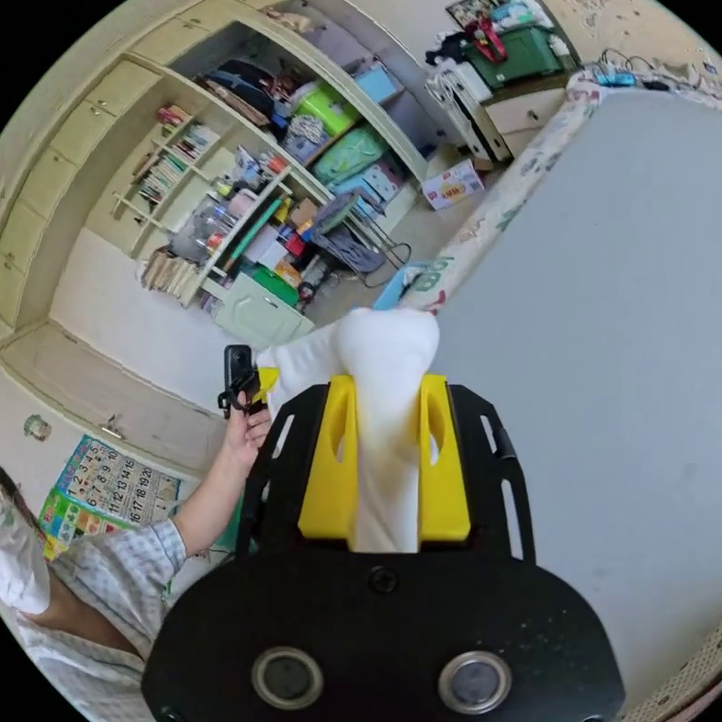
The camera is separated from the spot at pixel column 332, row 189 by 2.186 m.
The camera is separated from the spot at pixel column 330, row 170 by 2.089 m.
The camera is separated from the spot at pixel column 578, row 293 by 0.256 m.
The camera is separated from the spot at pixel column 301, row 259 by 2.679 m.
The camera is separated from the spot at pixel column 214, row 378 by 3.018 m.
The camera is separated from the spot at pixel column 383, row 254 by 2.187 m.
